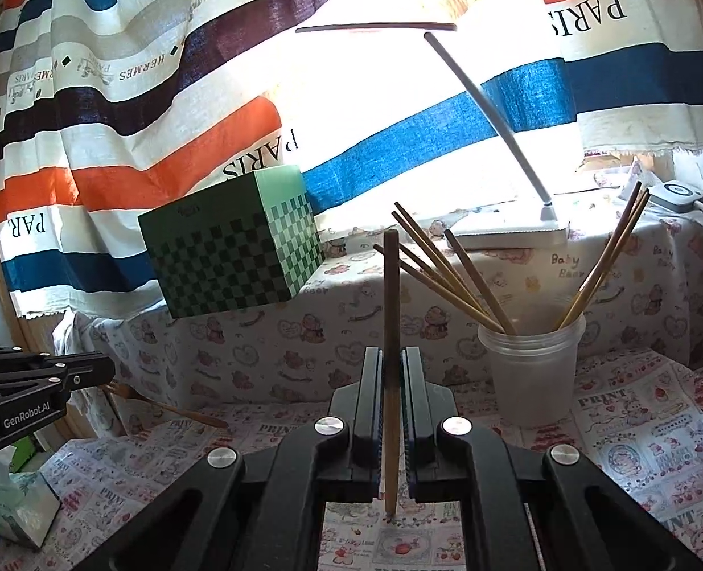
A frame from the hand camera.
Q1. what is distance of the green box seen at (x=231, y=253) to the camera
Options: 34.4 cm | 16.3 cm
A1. 34.4 cm

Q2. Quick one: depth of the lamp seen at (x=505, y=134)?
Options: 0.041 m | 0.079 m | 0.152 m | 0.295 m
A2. 0.295 m

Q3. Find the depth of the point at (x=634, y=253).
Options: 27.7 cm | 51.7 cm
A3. 27.7 cm

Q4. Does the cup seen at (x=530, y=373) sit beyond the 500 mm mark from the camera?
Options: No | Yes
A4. No

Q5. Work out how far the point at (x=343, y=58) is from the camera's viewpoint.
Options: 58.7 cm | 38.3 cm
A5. 38.3 cm

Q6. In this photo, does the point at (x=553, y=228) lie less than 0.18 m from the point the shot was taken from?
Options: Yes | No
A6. No

